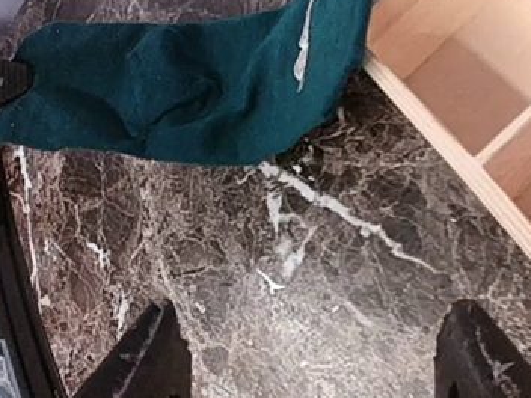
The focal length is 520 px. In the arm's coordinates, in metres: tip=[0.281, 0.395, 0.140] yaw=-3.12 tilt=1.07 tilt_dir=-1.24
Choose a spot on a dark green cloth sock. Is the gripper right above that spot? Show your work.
Dark green cloth sock: pixel (189, 92)
Where the gripper would land: (478, 334)
Error right in the picture ≈ -0.135 m
Error up in the picture ≈ 0.127 m
Picture right, in the arm's axes = (cos(yaw), sin(yaw)) = (cos(-3.12), sin(-3.12)) = (-1.000, -0.022)
Picture up, in the arm's axes = (-sin(yaw), cos(yaw)) = (0.022, -1.000)
Move = error right × picture right + error up × picture up = -0.135 × (-1.000, -0.022) + 0.127 × (0.022, -1.000) = (0.138, -0.124) m
Target = tip + move = (0.281, 0.395) + (0.138, -0.124) = (0.419, 0.271) m
Distance to move = √(0.138² + (-0.124)²) = 0.186 m
Lined up (within 0.02 m)? 0.186 ≥ 0.02, so no
